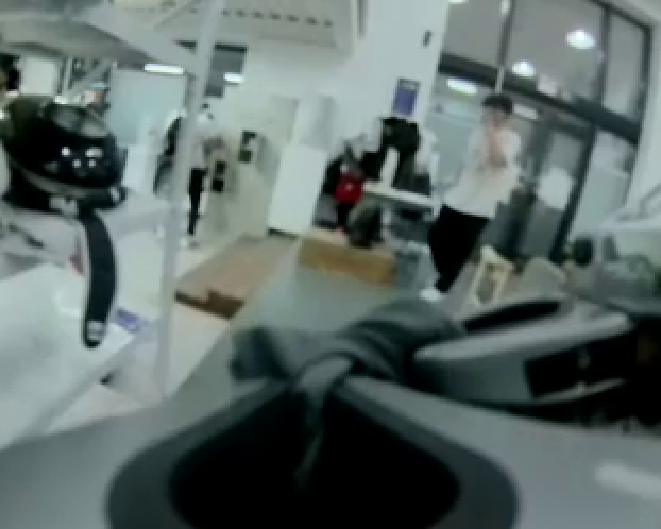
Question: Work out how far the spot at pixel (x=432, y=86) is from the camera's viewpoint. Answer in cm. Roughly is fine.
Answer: 354 cm

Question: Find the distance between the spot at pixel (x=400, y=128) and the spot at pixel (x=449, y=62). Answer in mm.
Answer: 1278 mm

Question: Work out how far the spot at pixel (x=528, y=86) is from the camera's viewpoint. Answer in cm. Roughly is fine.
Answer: 363 cm

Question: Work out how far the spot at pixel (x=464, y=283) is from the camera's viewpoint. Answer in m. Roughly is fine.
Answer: 3.46 m

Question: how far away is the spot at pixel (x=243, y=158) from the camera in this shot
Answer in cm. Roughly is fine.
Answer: 353 cm

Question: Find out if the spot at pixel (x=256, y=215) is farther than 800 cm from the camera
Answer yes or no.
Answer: no

